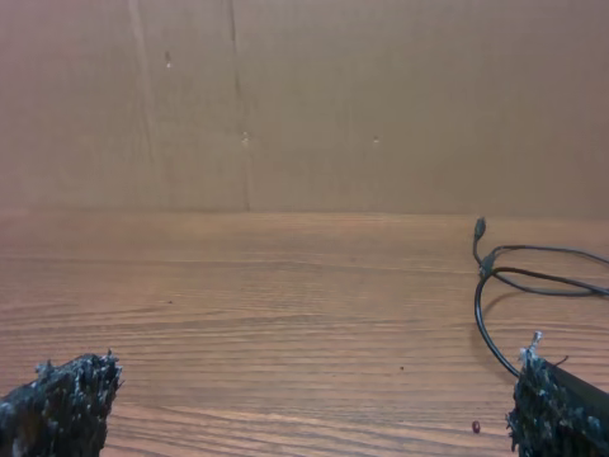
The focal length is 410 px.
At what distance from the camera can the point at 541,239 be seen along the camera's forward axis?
530 mm

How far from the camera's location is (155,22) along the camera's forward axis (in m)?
0.562

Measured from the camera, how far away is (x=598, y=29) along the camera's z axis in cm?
48.5

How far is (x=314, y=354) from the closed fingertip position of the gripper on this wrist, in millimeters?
277

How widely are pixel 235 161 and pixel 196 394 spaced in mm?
381

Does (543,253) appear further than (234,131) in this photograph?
No

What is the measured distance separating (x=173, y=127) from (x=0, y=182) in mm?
334

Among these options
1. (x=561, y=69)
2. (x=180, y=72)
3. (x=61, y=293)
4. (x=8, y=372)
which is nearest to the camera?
(x=8, y=372)

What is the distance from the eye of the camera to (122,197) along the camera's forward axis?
0.683 m

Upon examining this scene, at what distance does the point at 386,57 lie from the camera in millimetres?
537

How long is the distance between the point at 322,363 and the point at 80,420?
28.3 cm

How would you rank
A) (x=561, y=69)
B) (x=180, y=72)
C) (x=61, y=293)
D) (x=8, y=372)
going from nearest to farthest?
(x=8, y=372), (x=61, y=293), (x=561, y=69), (x=180, y=72)

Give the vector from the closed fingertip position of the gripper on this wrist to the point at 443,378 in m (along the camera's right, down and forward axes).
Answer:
(0.109, 0.087, 0.233)

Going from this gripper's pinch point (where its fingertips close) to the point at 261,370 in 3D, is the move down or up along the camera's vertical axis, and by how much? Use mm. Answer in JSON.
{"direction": "down", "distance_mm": 85}

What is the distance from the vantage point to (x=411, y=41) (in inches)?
20.61

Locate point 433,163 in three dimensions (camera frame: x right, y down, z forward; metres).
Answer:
(0.185, -0.094, 0.585)

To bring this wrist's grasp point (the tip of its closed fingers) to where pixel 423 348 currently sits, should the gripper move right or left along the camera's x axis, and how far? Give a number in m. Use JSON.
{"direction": "right", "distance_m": 0.102}

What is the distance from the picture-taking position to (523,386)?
92mm

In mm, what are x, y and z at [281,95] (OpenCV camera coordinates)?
(-32, -186, 578)

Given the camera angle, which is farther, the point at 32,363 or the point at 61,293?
the point at 61,293

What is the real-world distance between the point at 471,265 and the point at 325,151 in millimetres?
259

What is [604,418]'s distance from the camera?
0.067 m

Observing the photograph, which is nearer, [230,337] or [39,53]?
[230,337]

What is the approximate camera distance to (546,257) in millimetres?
489

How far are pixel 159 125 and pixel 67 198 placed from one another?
22.1cm

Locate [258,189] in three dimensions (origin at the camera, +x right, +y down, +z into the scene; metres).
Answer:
(-0.071, -0.060, 0.642)

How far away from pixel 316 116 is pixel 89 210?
41.2 cm
